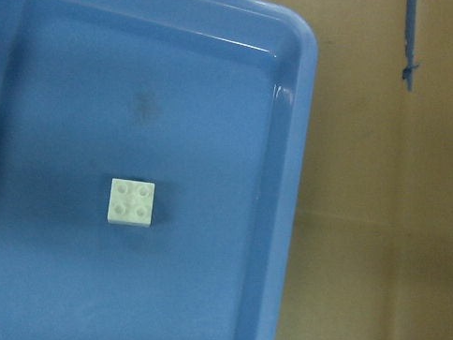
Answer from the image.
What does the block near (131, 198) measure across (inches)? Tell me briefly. The block near (131, 198): about 1.3 in.
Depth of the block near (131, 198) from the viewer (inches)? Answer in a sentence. That's 13.3 in.
